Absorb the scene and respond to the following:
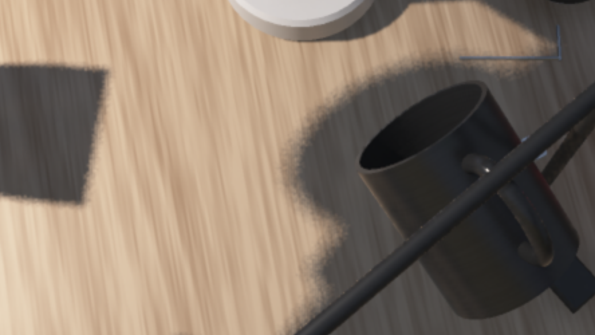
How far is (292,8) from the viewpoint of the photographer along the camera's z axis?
30.43 inches

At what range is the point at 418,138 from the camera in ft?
1.844

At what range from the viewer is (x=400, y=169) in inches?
19.29

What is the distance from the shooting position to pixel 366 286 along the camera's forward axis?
16.48 inches

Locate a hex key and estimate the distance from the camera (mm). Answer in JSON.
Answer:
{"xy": [521, 58], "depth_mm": 787}
